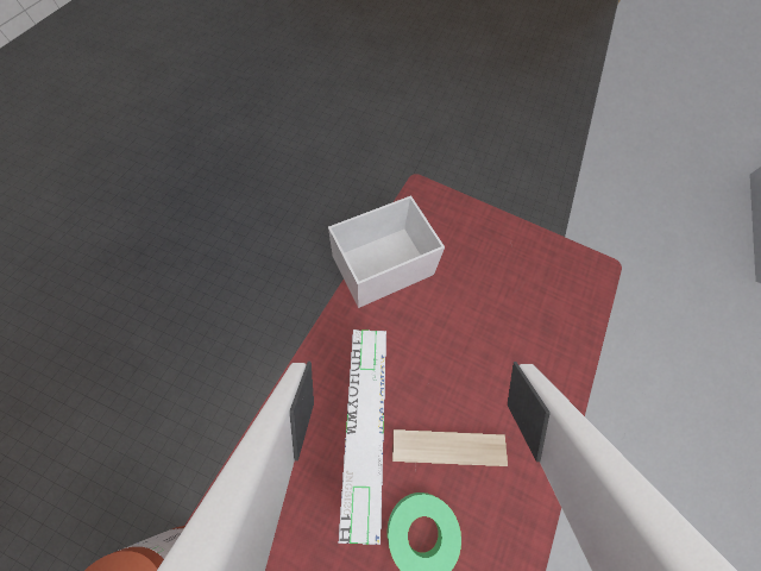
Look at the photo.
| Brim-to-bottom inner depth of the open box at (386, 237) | 6.6 centimeters |
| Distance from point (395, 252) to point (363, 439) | 25.1 centimeters |
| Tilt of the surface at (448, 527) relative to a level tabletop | 0° |
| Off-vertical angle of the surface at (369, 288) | 0° |
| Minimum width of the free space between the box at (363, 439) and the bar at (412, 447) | 1.5 centimeters |
